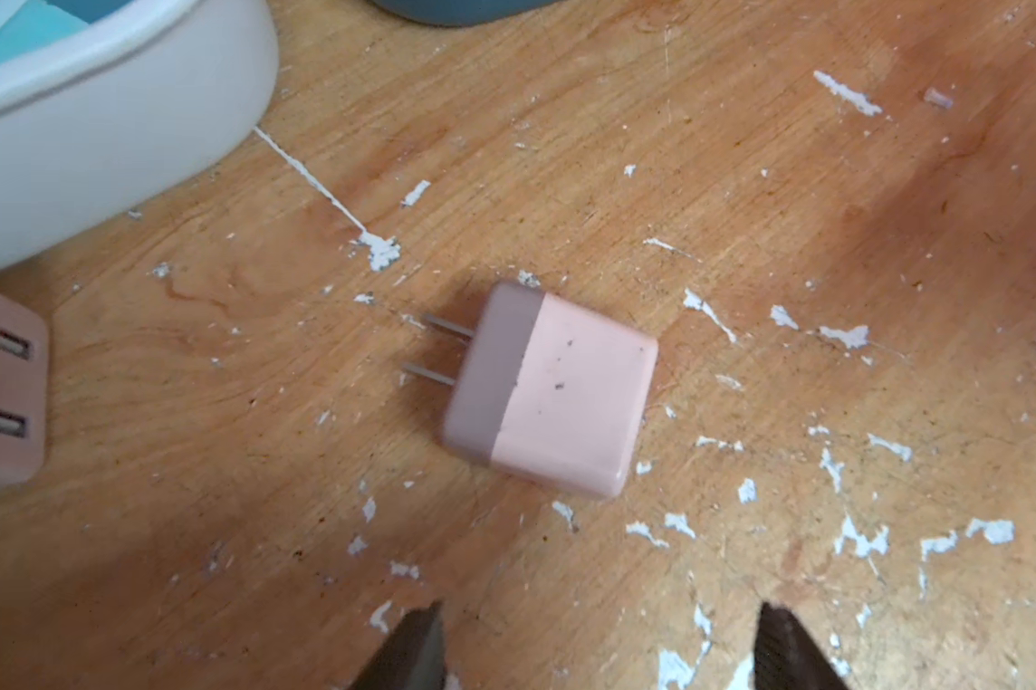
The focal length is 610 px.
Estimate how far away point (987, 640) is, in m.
0.165
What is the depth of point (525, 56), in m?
0.210
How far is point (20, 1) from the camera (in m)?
0.185
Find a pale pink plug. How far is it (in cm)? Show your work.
Position in the image: (548, 402)
Endpoints: (503, 469), (558, 298)
Span in pixels = sqrt((558 - 503)^2 + (469 - 298)^2) = 180 px
Real span: about 4.1 cm
Depth = focal length * real span / span in pixels = 610 * 4.1 / 180 = 13.9 cm
